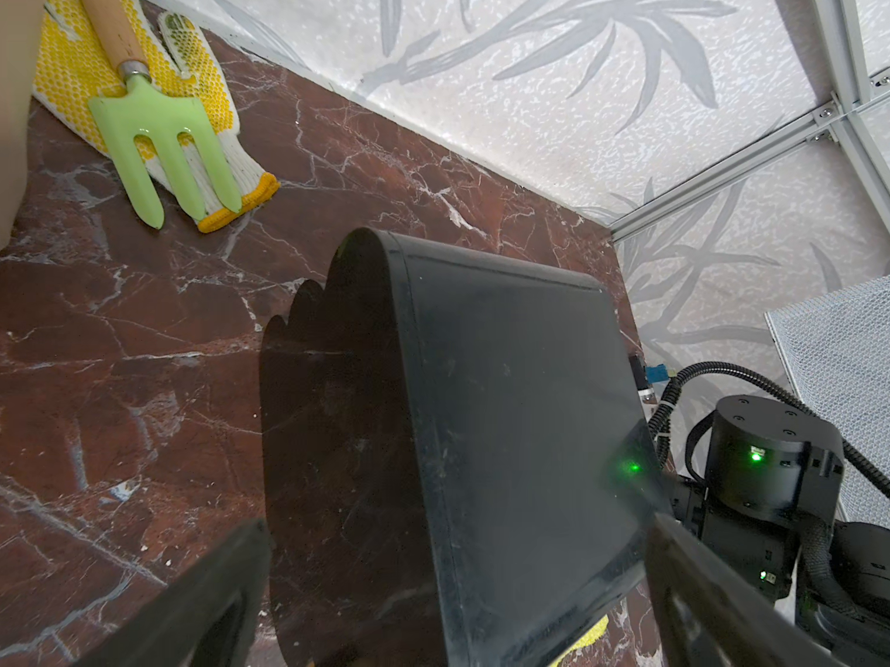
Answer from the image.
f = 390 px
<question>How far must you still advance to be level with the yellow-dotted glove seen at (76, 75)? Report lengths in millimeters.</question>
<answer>Estimated 243 millimeters.</answer>
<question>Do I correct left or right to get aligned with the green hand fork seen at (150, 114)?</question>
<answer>Left, I think.</answer>
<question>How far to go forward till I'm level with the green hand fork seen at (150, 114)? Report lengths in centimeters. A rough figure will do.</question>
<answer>I'd say 25 centimeters.</answer>
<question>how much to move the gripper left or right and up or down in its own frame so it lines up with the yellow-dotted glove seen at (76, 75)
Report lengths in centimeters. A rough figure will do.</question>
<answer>The gripper should go 25 centimeters to the left and 10 centimeters up.</answer>
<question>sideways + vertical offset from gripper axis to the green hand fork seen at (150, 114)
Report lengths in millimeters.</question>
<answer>To line the gripper up with the green hand fork seen at (150, 114) in its own frame, it should move 218 millimeters to the left and 80 millimeters up.</answer>
